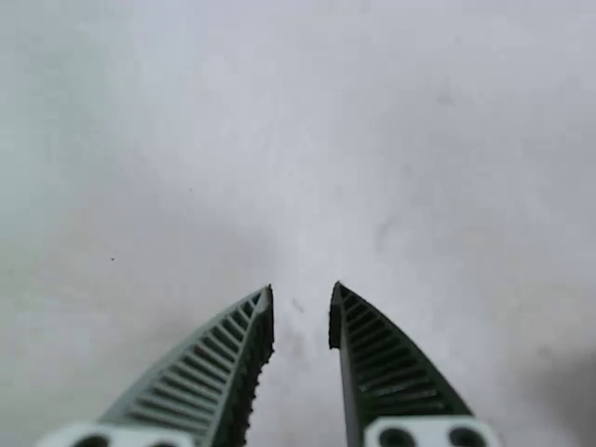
[INFO] farther target (the point at <162, 368>, the point at <194, 124>): The point at <194, 124>.
[INFO] depth reading for the point at <127, 163>: 167 mm.
[INFO] distance the point at <127, 163> to the point at <21, 347>: 80 mm.
